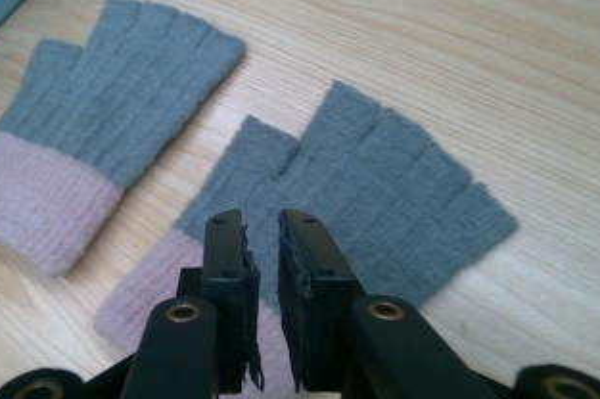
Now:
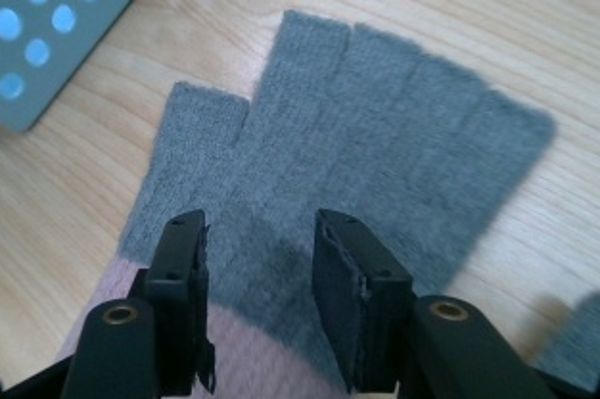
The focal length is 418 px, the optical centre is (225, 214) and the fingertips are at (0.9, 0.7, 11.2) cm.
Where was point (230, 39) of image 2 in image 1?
[79, 18]
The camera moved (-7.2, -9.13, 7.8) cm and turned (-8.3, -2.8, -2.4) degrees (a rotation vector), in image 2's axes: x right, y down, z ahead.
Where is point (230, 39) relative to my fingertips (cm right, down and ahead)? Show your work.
Match in image 1: (79, 18)
Lens distortion: small
Without the rotation = (79, 18) rotated by (8.3, 2.8, 2.4) degrees = (100, -64)
Disparity in x = 100 - 230 = -130 px
Pixels from centre = 100 - 225 = -125 px
Depth = (focal length * move right - pixels from centre * move ahead) / disparity = (418 * (-7.2) - (-125) * 7.8) / (-130) = (-3009.6 - (-975)) / (-130) = -2034.6 / (-130) = 15.7 cm
Right of the camera = (x - centre x) * depth / focal length = (230 - 225) * 15.7 / 418 = 0.2 cm
Down from the camera = (y - centre y) * depth / focal length = (39 - 214) * 15.7 / 418 = -6.6 cm
Offset = (right, down, depth) - fingertips = (0.2, -6.6, 15.7) - (0.9, 0.7, 11.2) = (-0.7, -7.3, 4.5) cm
Would closing now pinch that exact spot? no
